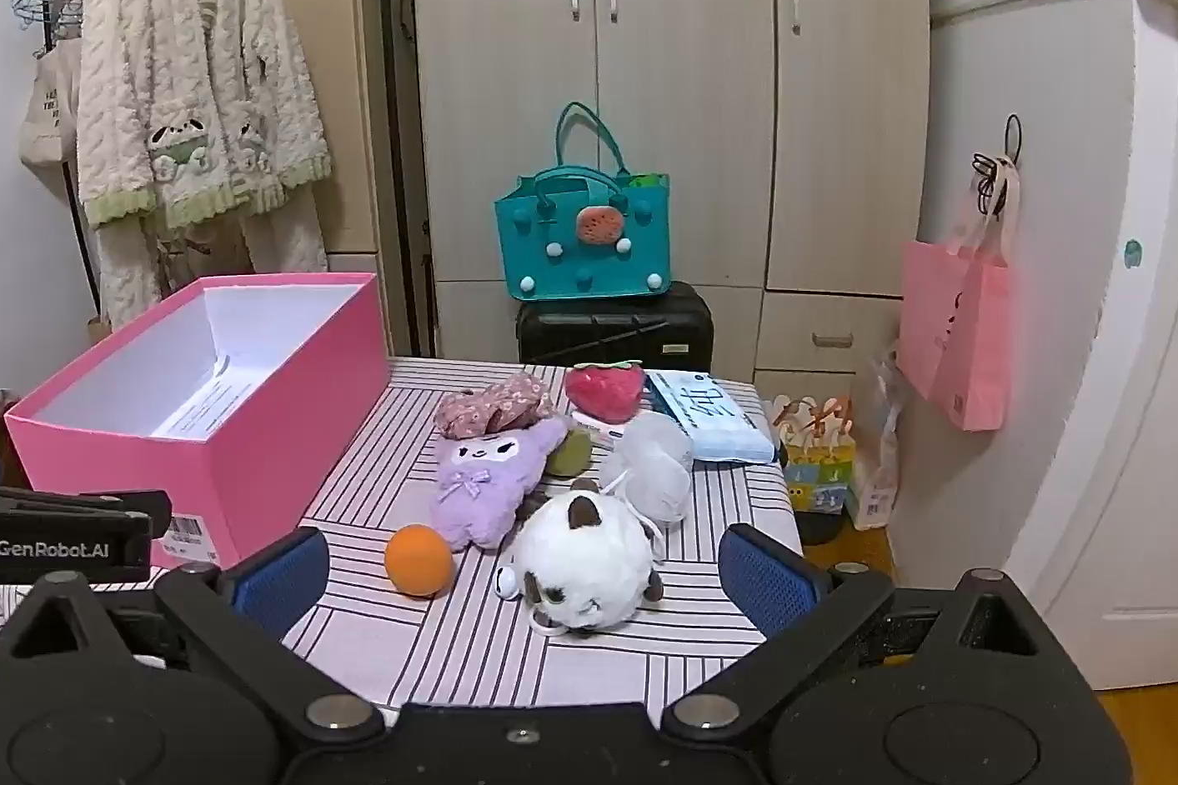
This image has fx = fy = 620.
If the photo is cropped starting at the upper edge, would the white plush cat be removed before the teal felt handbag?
No
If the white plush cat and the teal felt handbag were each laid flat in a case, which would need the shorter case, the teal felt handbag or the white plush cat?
The white plush cat
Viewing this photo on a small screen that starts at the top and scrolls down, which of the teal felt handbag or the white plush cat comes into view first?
The teal felt handbag
